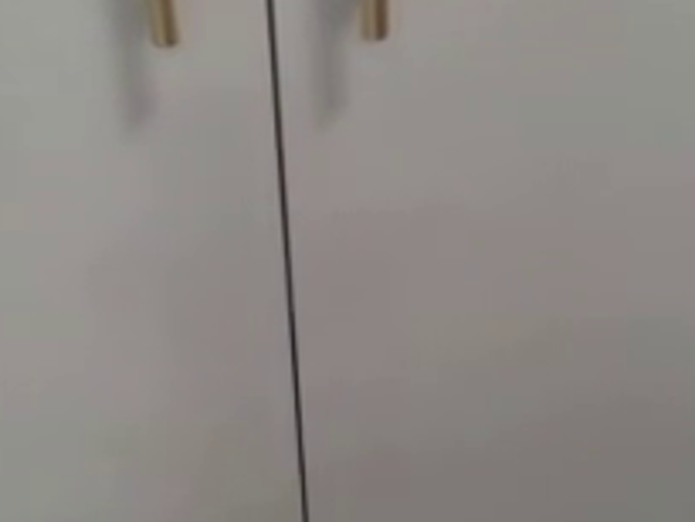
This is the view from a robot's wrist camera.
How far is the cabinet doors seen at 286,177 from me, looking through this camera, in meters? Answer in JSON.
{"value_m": 0.448}
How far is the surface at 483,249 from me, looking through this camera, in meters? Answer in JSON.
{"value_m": 0.473}
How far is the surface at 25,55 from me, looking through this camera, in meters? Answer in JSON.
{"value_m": 0.412}
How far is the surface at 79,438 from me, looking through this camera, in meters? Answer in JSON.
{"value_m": 0.528}
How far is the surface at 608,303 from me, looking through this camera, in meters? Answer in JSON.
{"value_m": 0.495}
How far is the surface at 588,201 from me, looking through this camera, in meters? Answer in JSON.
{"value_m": 0.463}
